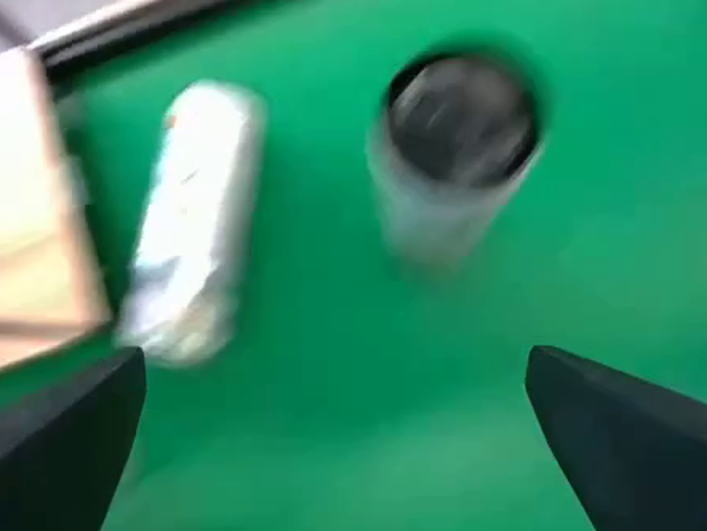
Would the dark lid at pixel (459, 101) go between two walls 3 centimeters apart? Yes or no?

no

